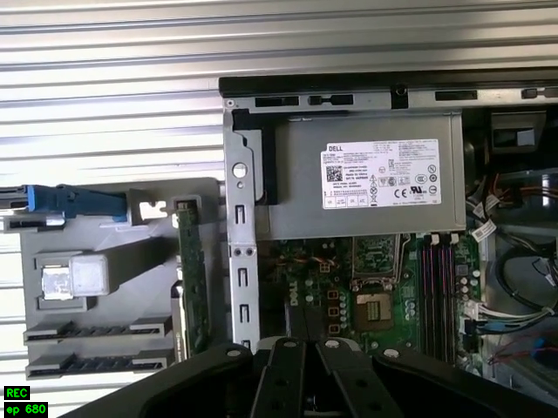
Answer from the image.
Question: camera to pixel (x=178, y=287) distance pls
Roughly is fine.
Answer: 12 in

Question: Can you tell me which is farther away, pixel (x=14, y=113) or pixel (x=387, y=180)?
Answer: pixel (x=14, y=113)

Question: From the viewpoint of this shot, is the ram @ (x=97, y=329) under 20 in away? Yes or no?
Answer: yes

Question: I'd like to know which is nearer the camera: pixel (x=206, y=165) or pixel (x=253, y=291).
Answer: pixel (x=253, y=291)

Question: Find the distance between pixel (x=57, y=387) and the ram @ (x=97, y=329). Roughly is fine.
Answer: 3 in

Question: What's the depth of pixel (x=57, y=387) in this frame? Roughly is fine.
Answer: 15 in

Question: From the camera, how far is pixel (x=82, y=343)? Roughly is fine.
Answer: 15 in

